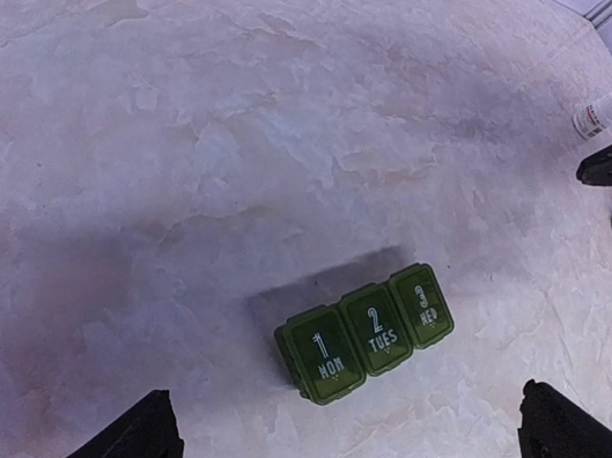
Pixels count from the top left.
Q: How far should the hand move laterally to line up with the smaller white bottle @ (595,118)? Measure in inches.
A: Right: 11 in.
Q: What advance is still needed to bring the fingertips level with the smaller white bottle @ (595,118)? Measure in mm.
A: 328 mm.
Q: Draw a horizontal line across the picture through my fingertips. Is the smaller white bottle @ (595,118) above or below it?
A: Above.
